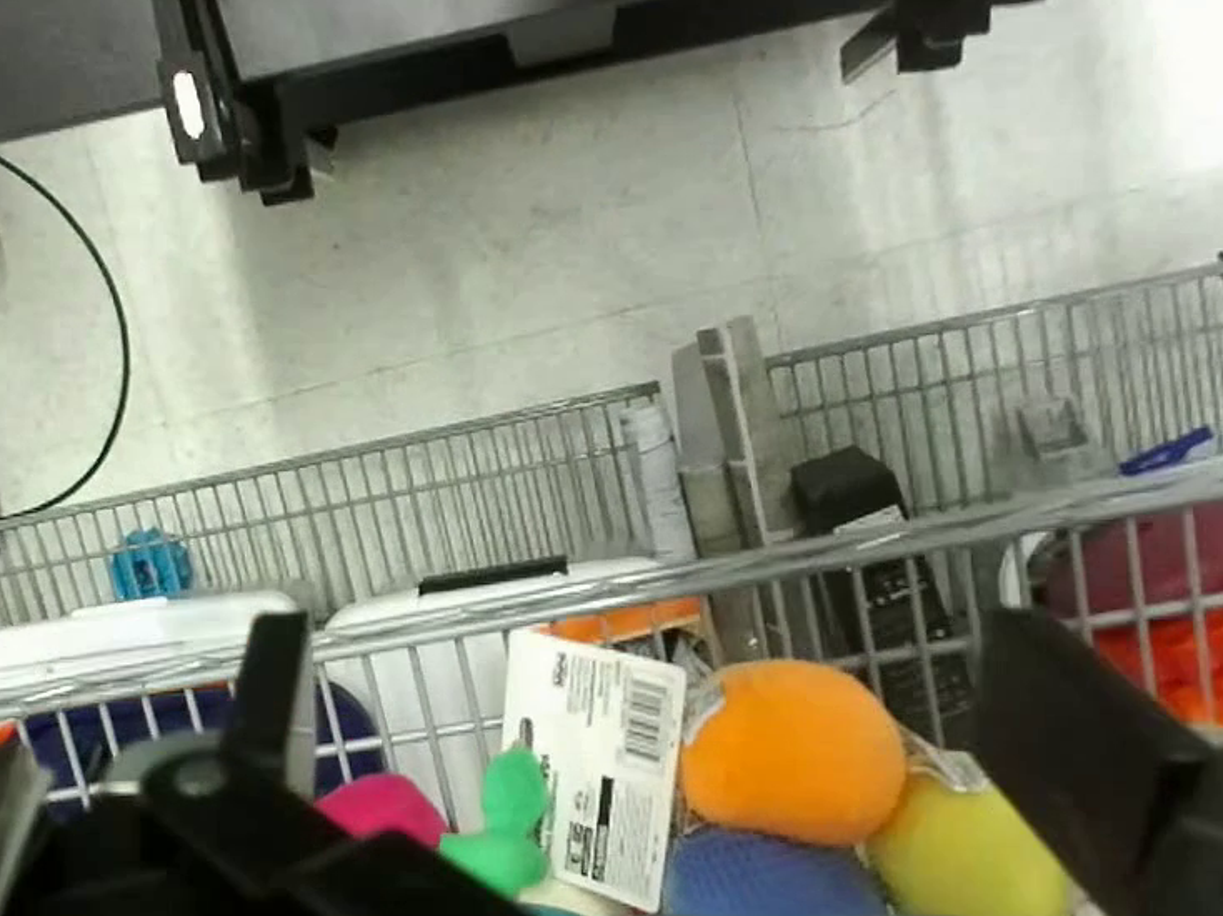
the orange toy near (792,771) span across (m) ... 0.076
